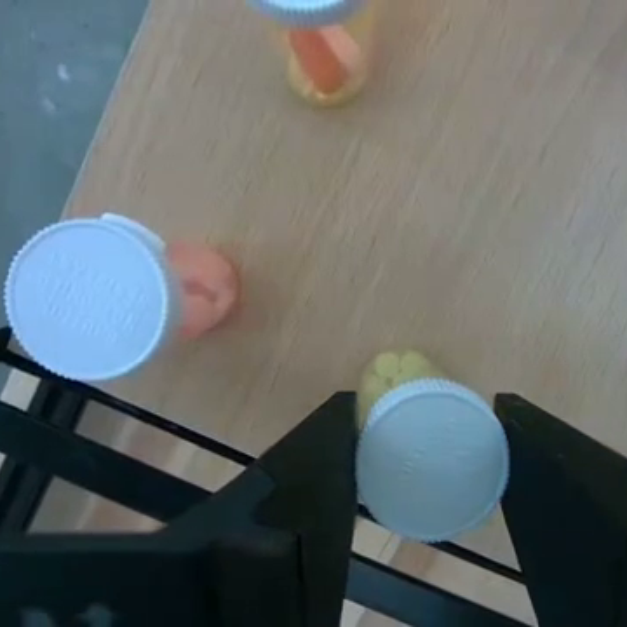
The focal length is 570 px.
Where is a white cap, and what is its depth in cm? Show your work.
Position in the image: (434, 451)
Endpoints: (408, 537), (458, 385)
Size in pixels = sqrt((458 - 408)^2 + (537 - 385)^2) = 160 px
Physical size: about 2.7 cm
Depth = focal length * physical size / size in pixels = 570 * 2.7 / 160 = 9.6 cm
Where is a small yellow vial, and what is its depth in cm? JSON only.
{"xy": [333, 40], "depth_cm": 13.1}
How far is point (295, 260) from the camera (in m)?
0.150
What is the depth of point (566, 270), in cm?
15.2
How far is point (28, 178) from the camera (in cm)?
106.2
